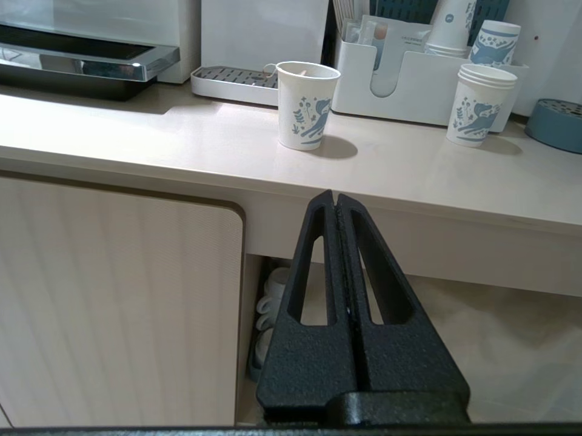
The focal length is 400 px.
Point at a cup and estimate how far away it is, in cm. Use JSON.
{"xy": [307, 79], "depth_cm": 42.5}
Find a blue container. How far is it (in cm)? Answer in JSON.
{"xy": [571, 126], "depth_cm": 59.4}
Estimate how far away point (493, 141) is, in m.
0.60
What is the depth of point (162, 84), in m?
0.63
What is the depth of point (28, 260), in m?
0.48
